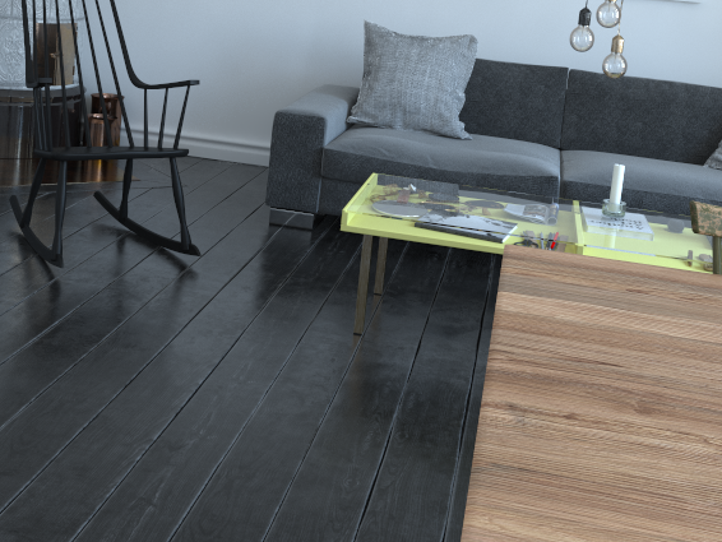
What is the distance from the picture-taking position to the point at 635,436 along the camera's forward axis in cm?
123

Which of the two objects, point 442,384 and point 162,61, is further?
point 162,61

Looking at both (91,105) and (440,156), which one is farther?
(91,105)

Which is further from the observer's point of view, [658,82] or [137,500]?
[658,82]

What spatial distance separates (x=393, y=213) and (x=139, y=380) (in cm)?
829

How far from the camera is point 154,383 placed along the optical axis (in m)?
3.02

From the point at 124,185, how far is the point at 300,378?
4.91ft

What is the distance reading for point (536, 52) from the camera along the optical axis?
5.45 meters

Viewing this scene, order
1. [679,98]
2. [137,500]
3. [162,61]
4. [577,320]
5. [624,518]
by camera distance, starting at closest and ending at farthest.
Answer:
[624,518] < [577,320] < [137,500] < [679,98] < [162,61]

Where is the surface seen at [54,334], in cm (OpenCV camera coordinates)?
(-88, 18, 327)

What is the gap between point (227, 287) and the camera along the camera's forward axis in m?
3.84

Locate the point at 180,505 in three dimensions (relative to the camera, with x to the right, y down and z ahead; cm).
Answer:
(-38, 48, 245)

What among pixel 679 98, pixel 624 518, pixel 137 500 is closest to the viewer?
pixel 624 518

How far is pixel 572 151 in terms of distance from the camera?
16.7 ft

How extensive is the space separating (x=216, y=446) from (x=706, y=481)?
1.72 m

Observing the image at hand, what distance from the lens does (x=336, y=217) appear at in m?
4.94

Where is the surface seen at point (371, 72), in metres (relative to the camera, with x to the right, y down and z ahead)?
(0.05, -0.88, 4.97)

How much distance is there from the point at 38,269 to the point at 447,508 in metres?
1.84

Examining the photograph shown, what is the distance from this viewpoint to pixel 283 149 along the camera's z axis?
4588mm

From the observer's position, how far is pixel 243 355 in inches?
129

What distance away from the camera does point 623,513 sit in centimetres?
106

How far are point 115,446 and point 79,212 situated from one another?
2.09m

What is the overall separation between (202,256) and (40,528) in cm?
193
